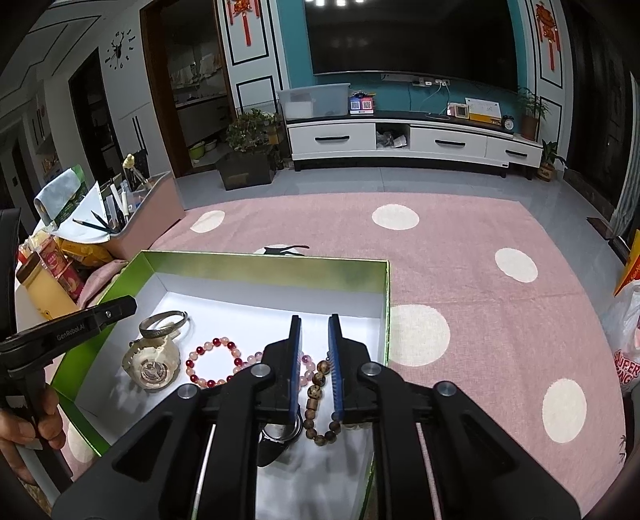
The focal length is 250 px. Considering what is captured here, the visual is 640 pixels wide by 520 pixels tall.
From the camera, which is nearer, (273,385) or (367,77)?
(273,385)

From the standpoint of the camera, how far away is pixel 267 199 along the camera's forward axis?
43.9 centimetres

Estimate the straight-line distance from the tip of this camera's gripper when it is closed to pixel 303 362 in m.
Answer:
0.09

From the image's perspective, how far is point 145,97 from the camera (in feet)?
5.34

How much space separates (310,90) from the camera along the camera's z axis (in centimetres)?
134.3

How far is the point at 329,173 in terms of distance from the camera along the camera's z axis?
1.67 metres

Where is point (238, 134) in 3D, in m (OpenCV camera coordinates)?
(-0.598, -0.957, 1.646)

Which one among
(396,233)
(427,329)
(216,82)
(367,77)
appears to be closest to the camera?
(427,329)

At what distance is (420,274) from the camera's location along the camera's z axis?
26.3cm

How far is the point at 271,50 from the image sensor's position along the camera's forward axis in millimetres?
1356

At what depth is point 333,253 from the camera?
31.3 centimetres

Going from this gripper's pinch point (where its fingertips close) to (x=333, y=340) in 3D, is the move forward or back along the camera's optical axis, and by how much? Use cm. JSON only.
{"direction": "back", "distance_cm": 3.2}

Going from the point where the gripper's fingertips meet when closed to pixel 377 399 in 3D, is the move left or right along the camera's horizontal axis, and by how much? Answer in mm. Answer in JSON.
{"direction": "right", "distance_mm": 17}

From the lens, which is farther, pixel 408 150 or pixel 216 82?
pixel 216 82

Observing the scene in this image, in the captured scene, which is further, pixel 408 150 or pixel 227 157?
pixel 227 157

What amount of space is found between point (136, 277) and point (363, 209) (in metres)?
0.34

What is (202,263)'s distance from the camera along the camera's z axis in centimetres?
22.7

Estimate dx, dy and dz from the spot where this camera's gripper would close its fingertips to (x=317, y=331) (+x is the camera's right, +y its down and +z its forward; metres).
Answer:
(-0.001, 0.030, 0.093)

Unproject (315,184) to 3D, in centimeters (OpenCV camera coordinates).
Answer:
(-0.9, -48.5, 154.2)

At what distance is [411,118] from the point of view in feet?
4.48

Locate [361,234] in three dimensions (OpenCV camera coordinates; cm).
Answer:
(6.2, -3.5, 33.5)

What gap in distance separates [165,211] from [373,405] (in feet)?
1.60

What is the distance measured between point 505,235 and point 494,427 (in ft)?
1.17

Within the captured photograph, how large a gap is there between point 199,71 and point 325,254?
427.1 centimetres

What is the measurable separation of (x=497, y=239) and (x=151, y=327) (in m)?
0.48

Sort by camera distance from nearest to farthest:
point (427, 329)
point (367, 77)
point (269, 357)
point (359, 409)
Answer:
point (359, 409)
point (269, 357)
point (427, 329)
point (367, 77)

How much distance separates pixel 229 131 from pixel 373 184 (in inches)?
45.87
